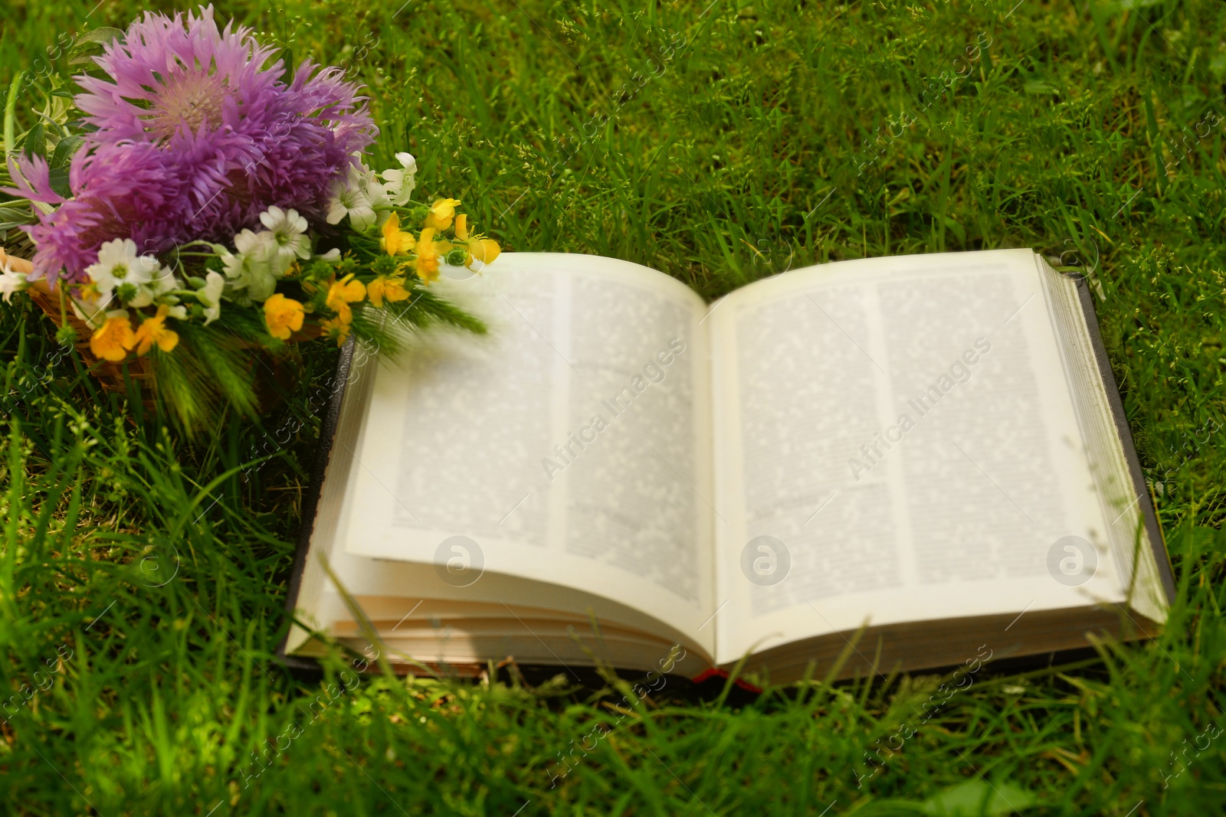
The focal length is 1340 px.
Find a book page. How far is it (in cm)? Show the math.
Position in the image: (895, 449)
Edge pixels: (719, 618), (1046, 305)
Apparent size = √((1046 − 719)² + (618 − 305)²) = 453 px
Actual size ≈ 17.3 cm
Depth = focal length × actual size ÷ apparent size = 1340 × 17.3 ÷ 453 = 51.2 cm
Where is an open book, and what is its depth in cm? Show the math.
Position in the image: (737, 477)
Edge pixels: (308, 508), (1135, 459)
Apparent size = √((1135 − 308)² + (508 − 459)²) = 828 px
Actual size ≈ 31.4 cm
Depth = focal length × actual size ÷ apparent size = 1340 × 31.4 ÷ 828 = 50.8 cm
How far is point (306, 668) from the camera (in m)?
0.501
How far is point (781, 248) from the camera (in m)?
0.638
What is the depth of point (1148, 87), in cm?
67.2
